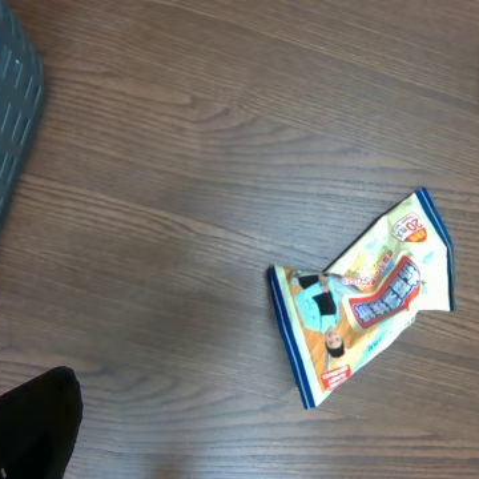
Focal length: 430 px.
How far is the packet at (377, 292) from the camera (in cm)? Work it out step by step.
Physical size ≈ 19.4 cm
Opposite edges: (285, 341), (452, 253)
Apparent size = √((452 - 285)² + (341 - 253)²) = 189 px
Depth = focal length × physical size / apparent size = 430 × 19.4 / 189 = 44.1 cm
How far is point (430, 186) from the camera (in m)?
0.49
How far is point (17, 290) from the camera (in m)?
0.41
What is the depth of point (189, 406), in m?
0.43
